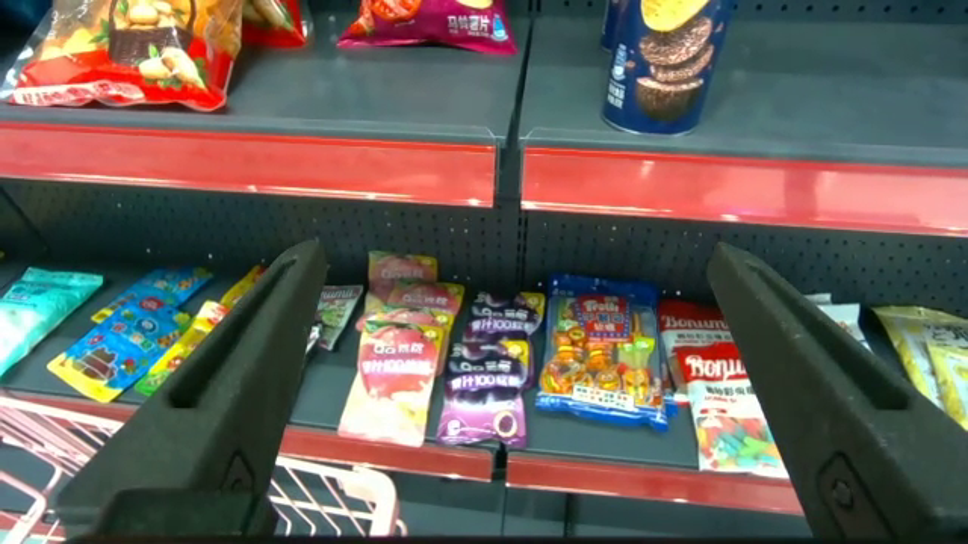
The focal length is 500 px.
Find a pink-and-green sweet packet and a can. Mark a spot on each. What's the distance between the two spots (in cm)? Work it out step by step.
Pink-and-green sweet packet: pixel (462, 23), depth ≈ 44.0 cm
Can: pixel (670, 30), depth ≈ 28.5 cm
Difference in the image plane ≈ 15.4 cm
Depth difference = 44.0 - 28.5 = 15.5 cm
Distance = √(difference in the image plane² + depth difference²) = √(15.4² + 15.5²) = 21.8 cm
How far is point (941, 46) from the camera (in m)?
0.448
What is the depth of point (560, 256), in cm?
75.0
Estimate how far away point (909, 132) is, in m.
0.327
